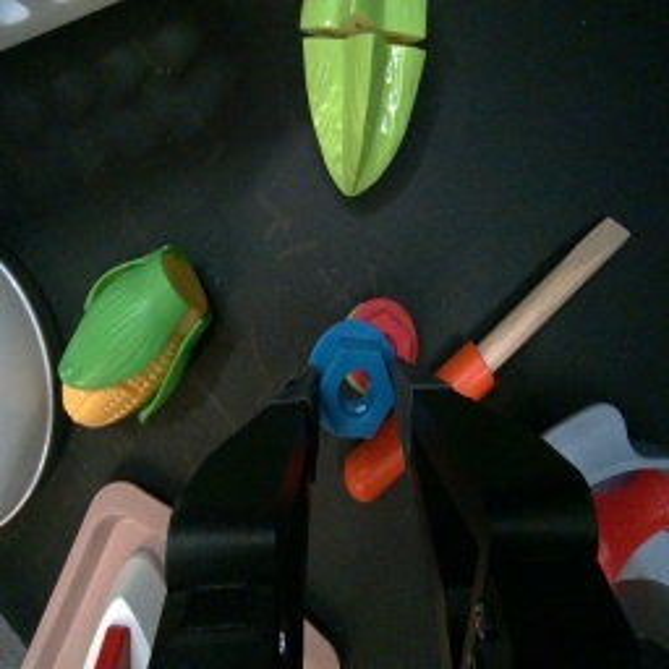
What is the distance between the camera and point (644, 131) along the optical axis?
0.587 ft

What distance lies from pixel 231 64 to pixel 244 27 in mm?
14

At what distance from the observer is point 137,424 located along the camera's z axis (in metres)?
0.204

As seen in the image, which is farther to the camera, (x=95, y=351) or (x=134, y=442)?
(x=134, y=442)

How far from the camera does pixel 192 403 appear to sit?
0.201 metres

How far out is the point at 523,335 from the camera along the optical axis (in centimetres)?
17.8

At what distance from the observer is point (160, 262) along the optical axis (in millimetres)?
169

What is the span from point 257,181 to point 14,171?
12.2cm

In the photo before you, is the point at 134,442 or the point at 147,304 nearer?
the point at 147,304

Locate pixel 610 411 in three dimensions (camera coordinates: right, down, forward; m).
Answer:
(0.098, 0.021, 0.146)

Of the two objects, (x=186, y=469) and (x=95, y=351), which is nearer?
(x=95, y=351)

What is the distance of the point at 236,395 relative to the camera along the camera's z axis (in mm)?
199

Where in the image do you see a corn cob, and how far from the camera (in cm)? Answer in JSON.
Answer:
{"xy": [131, 335], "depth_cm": 16.7}

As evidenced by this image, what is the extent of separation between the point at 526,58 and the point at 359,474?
0.517 feet

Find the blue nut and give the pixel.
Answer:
(356,388)

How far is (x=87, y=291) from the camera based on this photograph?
20.1cm

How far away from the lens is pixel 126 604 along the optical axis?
19.4 centimetres

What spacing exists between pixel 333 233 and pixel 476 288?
6.9cm

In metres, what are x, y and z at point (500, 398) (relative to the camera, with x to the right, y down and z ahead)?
(0.076, 0.023, 0.190)
